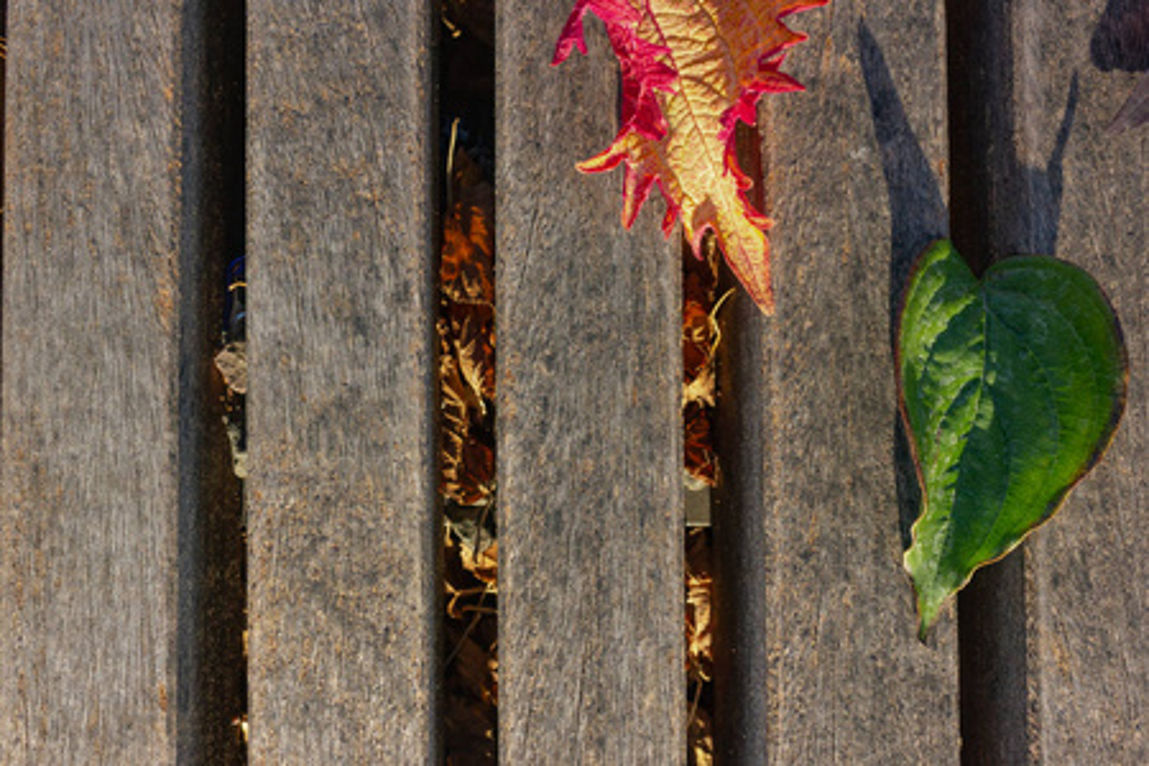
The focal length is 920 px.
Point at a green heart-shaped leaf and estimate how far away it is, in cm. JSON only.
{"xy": [1002, 404], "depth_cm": 23.1}
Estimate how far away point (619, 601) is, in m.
0.24
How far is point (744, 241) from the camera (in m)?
0.23
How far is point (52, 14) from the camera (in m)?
0.25
